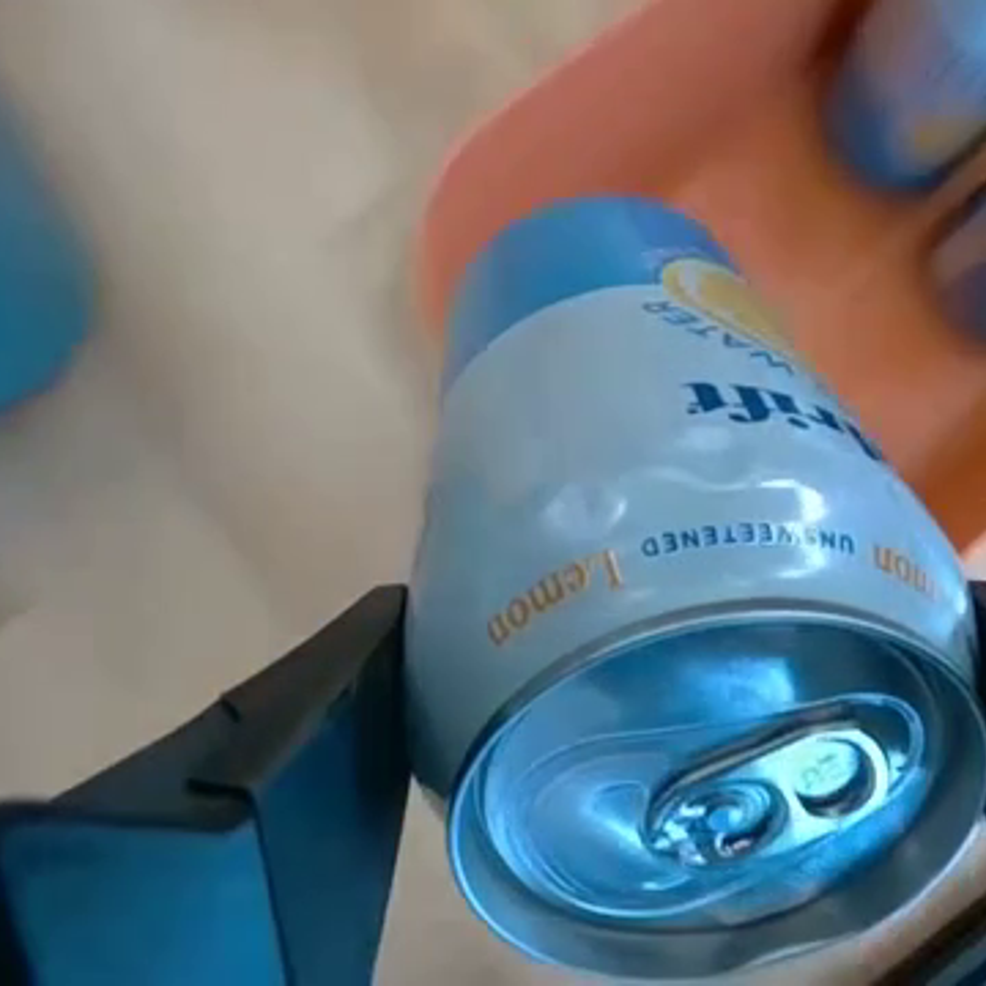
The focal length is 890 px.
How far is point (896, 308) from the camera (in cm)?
35.6
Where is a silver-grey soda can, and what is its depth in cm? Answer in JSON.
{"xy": [686, 551], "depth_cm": 8.2}
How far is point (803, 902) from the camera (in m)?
0.103
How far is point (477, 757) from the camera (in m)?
0.080
